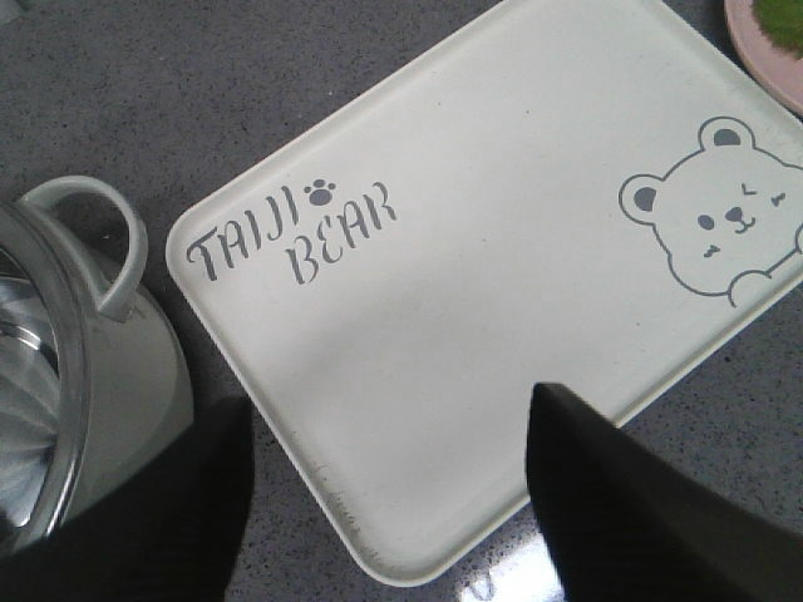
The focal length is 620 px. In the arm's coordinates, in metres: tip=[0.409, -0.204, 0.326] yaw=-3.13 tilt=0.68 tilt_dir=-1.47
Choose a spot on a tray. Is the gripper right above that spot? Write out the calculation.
Tray: at (558, 201)
Spot straight below the gripper: (408, 454)
Gap right in the picture: about 0.097 m
Gap up in the picture: about 0.158 m
Picture right, in the arm's axes = (cos(yaw), sin(yaw)) = (cos(-3.13), sin(-3.13)) = (-1.000, -0.012)
Picture up, in the arm's axes = (-sin(yaw), cos(yaw)) = (0.012, -1.000)
Move = gap right * picture right + gap up * picture up = 0.097 * (-1.000, -0.012) + 0.158 * (0.012, -1.000) = (-0.095, -0.159) m
New position = tip + move = (0.409, -0.204) + (-0.095, -0.159) = (0.314, -0.363) m
Distance to move = sqrt((-0.095)^2 + (-0.159)^2) = 0.185 m
Lined up (within 0.02 m)? 0.185 >= 0.02, so no
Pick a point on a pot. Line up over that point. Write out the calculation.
Pot: at (95, 395)
Spot straight below the gripper: (408, 454)
Gap right in the picture: about -0.125 m
Gap up in the picture: about 0.020 m
Picture right, in the arm's axes = (cos(yaw), sin(yaw)) = (cos(-3.13), sin(-3.13)) = (-1.000, -0.012)
Picture up, in the arm's axes = (-sin(yaw), cos(yaw)) = (0.012, -1.000)
Move = gap right * picture right + gap up * picture up = -0.125 * (-1.000, -0.012) + 0.020 * (0.012, -1.000) = (0.125, -0.018) m
New position = tip + move = (0.409, -0.204) + (0.125, -0.018) = (0.534, -0.222) m
Distance to move = sqrt(0.125^2 + (-0.018)^2) = 0.126 m
Lined up before the move (within 0.02 m)? 0.126 >= 0.02, so no
